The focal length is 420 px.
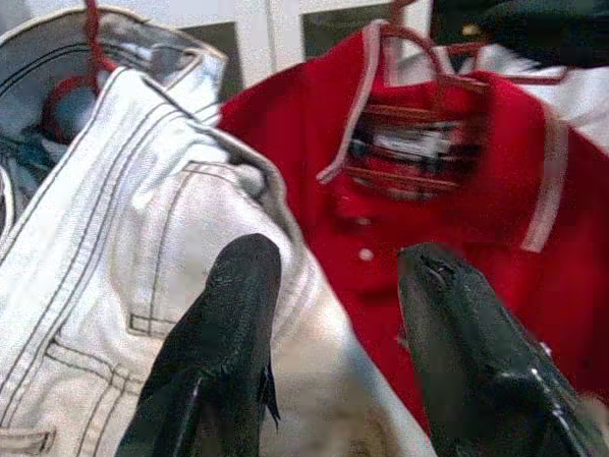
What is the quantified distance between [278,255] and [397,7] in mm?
245

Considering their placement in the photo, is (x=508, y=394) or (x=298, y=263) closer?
(x=508, y=394)

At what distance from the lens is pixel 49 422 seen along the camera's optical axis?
16.2 cm

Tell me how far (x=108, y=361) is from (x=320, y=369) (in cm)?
8.3

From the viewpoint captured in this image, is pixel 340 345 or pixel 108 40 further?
pixel 108 40

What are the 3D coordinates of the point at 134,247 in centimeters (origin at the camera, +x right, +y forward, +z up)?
(-6.6, 16.2, -0.8)

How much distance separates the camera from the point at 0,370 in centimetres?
15.9

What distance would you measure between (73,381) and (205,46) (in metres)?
0.200

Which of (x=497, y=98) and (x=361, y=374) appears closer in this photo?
(x=361, y=374)

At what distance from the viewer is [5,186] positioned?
0.671 feet

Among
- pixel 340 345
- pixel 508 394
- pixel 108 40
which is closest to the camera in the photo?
pixel 508 394

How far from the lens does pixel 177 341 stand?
0.067 m

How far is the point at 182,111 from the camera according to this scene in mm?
190

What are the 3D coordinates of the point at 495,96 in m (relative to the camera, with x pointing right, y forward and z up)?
(0.128, 0.276, 0.089)

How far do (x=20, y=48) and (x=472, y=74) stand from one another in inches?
11.49

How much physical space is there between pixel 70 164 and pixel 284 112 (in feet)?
0.656

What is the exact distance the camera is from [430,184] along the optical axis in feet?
1.090

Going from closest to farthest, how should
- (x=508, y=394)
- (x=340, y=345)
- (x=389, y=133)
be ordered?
(x=508, y=394) → (x=340, y=345) → (x=389, y=133)

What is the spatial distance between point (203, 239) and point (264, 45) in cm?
68.2

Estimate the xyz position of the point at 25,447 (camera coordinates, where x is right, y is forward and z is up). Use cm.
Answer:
(-11.0, 16.3, -8.6)

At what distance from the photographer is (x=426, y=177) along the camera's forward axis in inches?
13.29

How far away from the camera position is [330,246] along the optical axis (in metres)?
0.393

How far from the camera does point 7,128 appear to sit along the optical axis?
0.861 feet
